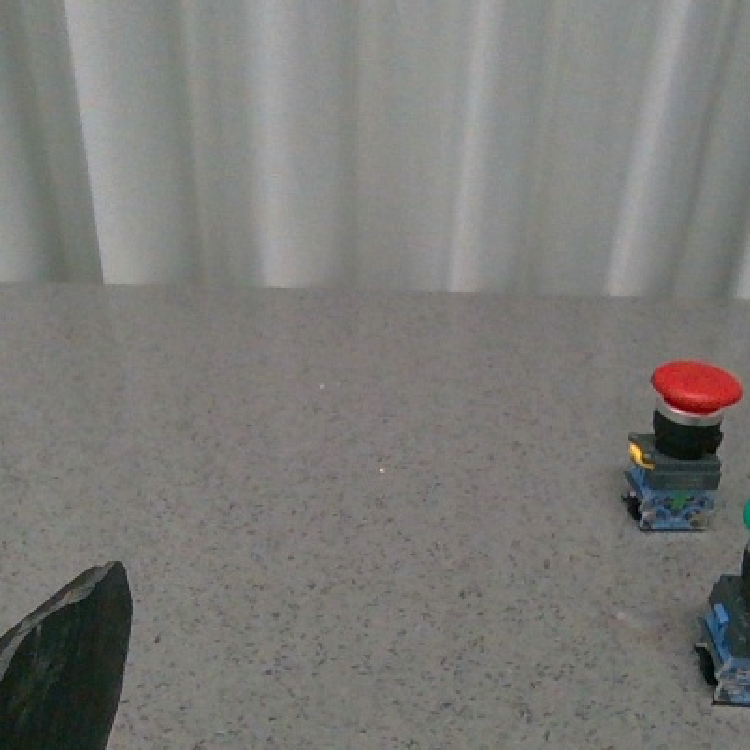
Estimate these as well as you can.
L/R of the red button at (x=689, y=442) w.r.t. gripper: right
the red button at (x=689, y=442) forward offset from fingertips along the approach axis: 209 mm
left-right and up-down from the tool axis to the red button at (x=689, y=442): right: 142 mm, down: 106 mm
